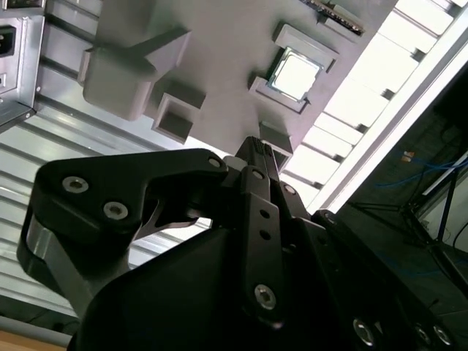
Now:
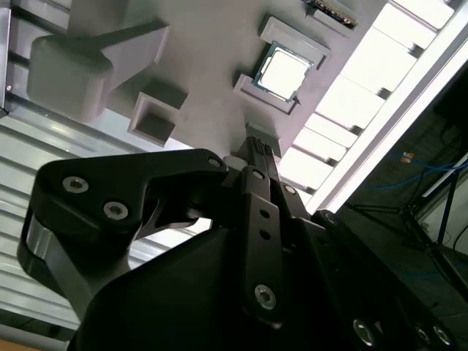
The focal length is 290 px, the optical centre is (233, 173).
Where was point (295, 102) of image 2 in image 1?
[306, 102]
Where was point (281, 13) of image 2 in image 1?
[295, 21]
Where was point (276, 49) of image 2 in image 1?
[290, 53]
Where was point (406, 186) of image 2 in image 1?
[406, 184]
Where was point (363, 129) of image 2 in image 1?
[368, 128]
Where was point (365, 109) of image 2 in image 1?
[370, 108]
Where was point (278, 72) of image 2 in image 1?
[291, 75]
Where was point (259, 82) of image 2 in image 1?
[273, 84]
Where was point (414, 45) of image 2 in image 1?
[417, 50]
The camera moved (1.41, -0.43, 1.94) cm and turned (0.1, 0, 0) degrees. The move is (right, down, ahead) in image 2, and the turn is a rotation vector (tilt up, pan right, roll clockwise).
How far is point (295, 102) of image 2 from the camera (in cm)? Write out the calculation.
In image 1: (306, 102)
Lens distortion: small
Without the rotation = (306, 102) rotated by (-0.1, 0, 0) degrees = (306, 103)
Shift in x = 306 − 295 = 11 px
Pixels from centre = 306 − 233 = 73 px
Depth = (focal length × move right − pixels from centre × move ahead) / shift = (290 × 1.41 − 73 × 1.94) / 11 = (408.9 − 141.62) / 11 = 267.28 / 11 = 24.3 cm
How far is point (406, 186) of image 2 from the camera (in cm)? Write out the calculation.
In image 1: (406, 184)
Lens distortion: small
Without the rotation = (406, 184) rotated by (-0.1, 0, 0) degrees = (406, 185)
Shift in y = 185 − 186 = -1 px, too small to triangulate
Estimated depth ≈ 129.7 cm
